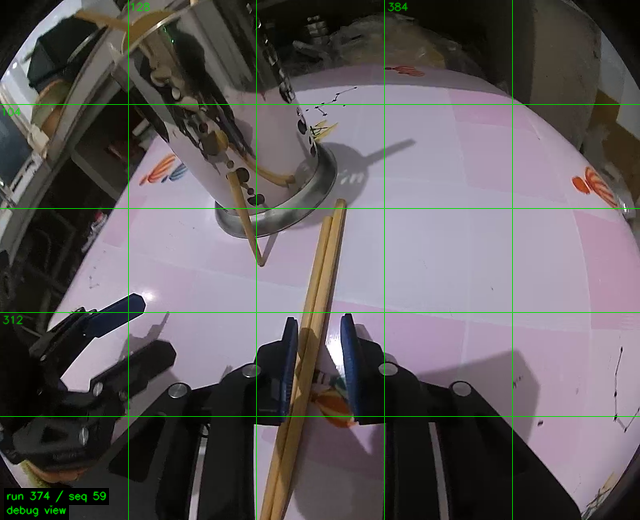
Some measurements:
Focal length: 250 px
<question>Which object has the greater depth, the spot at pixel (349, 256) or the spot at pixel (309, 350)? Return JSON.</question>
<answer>{"answer": "spot at pixel (349, 256)"}</answer>
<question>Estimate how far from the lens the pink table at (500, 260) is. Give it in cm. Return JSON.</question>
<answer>{"answer_cm": 12.5}</answer>
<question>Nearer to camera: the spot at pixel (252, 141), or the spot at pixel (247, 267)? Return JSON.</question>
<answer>{"answer": "spot at pixel (252, 141)"}</answer>
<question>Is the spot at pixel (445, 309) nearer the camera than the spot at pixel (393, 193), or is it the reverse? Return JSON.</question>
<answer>{"answer": "spot at pixel (445, 309)"}</answer>
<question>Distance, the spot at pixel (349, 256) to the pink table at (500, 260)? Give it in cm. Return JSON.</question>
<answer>{"answer_cm": 10.2}</answer>
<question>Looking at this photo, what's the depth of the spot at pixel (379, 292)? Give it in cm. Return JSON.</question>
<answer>{"answer_cm": 14.3}</answer>
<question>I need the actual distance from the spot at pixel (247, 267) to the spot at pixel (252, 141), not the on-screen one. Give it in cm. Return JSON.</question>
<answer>{"answer_cm": 9.2}</answer>
